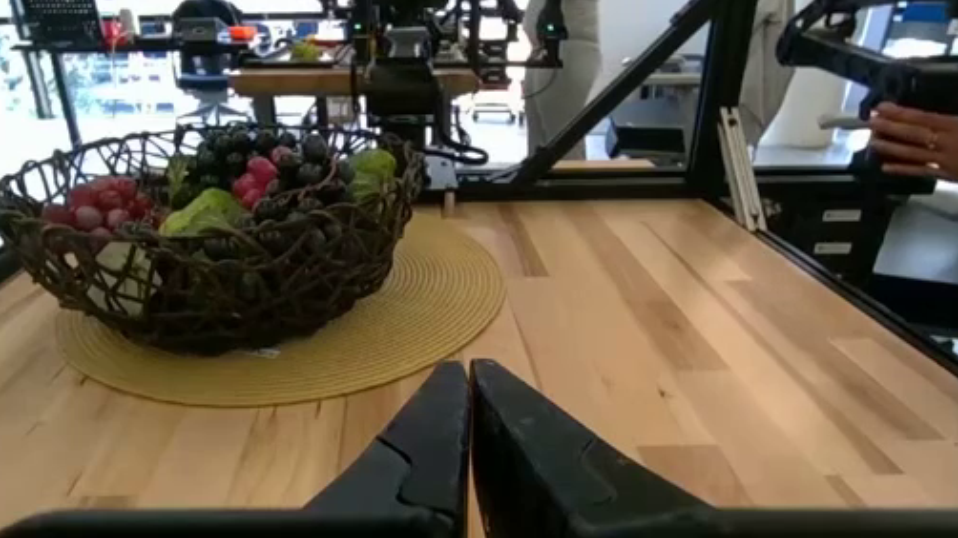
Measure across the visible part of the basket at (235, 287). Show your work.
Real size ~ 25.5 cm
Edge pixels: (1, 235), (394, 245)
Size in pixels = sqrt((394 - 1)**2 + (245 - 235)**2) = 393 px
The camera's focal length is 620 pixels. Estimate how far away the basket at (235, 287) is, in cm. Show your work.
Depth = focal length * real size / size in pixels = 620 * 25.5 / 393 = 40.2 cm
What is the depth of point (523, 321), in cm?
47.3
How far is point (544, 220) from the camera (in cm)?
68.0
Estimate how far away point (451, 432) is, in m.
0.076
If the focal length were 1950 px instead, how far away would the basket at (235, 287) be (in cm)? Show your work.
Depth = focal length * real size / size in pixels = 1950 * 25.5 / 393 = 126.5 cm
